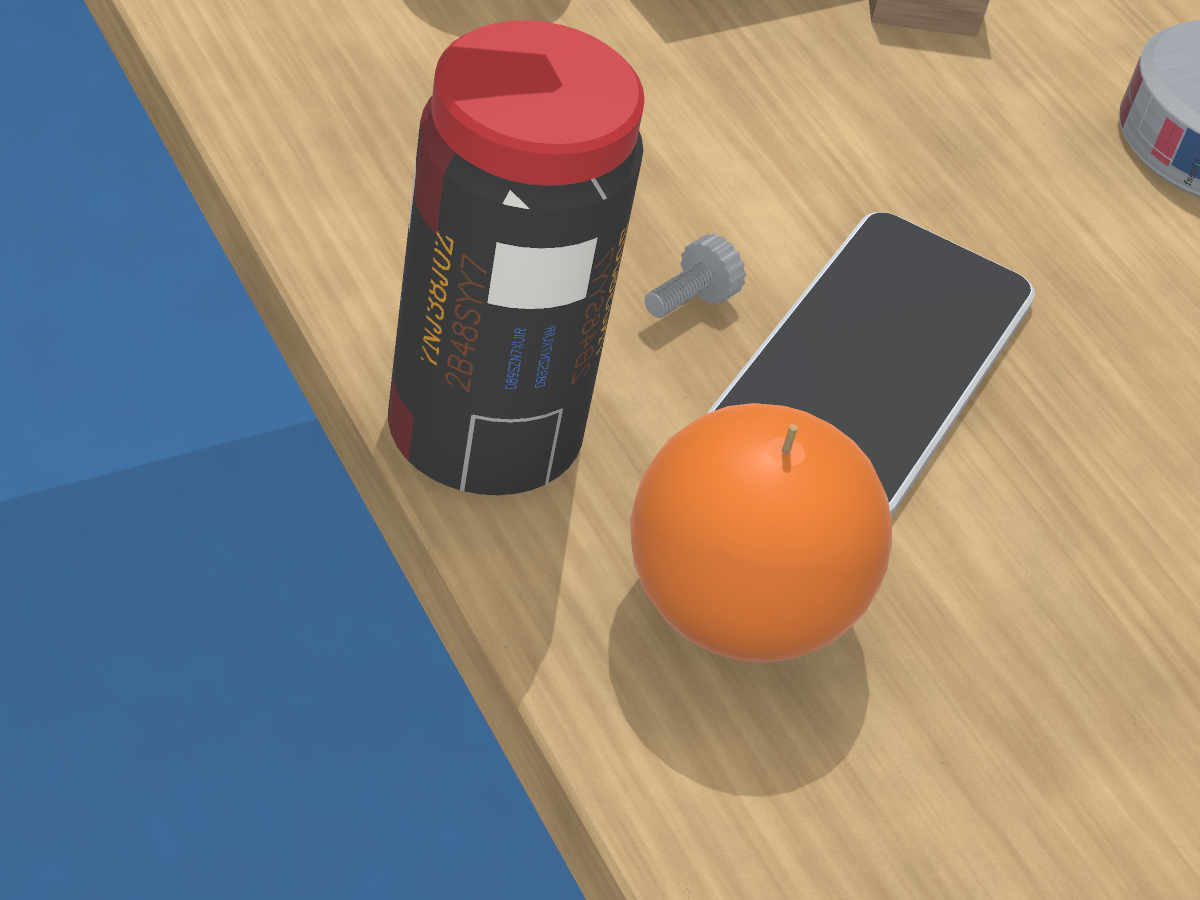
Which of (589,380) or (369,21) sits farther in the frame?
(369,21)

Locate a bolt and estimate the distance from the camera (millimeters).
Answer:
[700,276], 754 millimeters

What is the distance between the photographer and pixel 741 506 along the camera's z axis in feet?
2.00

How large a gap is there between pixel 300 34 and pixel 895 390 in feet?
0.92

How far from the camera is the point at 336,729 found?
164.7cm

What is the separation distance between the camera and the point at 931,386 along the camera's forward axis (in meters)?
0.74

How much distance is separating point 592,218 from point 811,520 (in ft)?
0.35

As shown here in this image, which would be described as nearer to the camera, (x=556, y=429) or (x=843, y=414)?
(x=556, y=429)

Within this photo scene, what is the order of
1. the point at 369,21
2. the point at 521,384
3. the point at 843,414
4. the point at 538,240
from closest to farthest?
the point at 538,240
the point at 521,384
the point at 843,414
the point at 369,21

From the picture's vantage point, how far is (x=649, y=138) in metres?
0.83

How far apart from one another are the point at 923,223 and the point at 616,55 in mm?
236

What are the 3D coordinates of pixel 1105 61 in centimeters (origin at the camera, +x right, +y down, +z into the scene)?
(21.6, -16.6, 90.9)

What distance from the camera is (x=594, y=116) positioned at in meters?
0.59

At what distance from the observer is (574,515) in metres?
0.69

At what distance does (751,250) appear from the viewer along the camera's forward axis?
2.596 ft

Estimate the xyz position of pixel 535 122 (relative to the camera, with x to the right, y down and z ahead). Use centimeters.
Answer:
(-1.8, -9.0, 58.8)

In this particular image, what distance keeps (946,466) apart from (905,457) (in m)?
0.02

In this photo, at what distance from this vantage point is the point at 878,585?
636 millimetres
